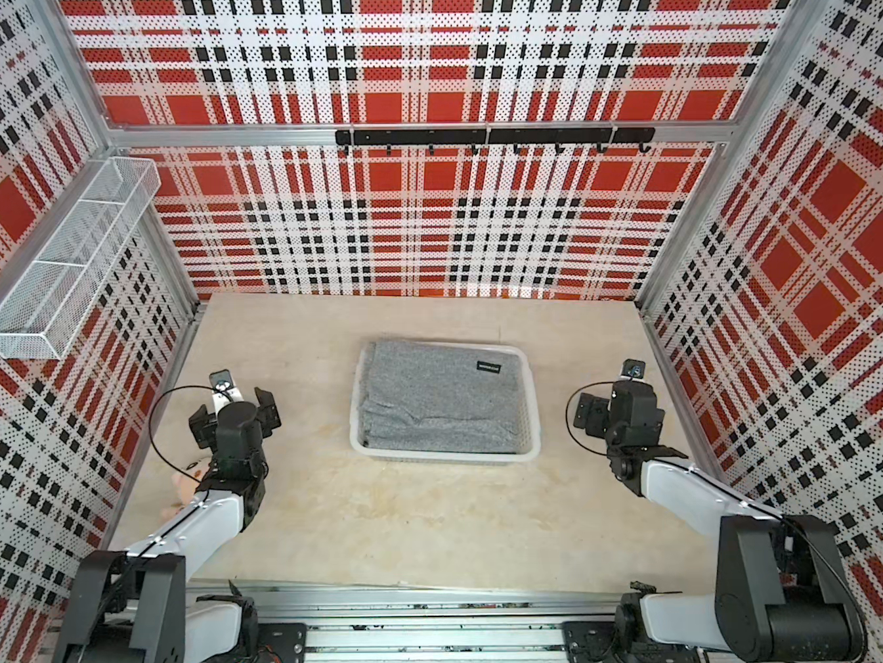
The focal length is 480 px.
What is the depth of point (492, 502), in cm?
90.6
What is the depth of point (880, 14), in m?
0.67
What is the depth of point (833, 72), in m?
0.74
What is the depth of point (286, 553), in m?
0.86
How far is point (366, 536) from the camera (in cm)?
87.3
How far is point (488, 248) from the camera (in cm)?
118.3
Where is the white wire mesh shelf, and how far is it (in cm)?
(43, 315), 70.1 cm
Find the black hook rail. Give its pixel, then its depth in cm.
(387, 138), 90.6 cm
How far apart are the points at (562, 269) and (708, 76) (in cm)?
47.9
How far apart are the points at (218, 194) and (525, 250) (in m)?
0.72
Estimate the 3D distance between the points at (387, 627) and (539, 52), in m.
0.99
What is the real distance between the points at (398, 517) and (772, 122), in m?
0.98
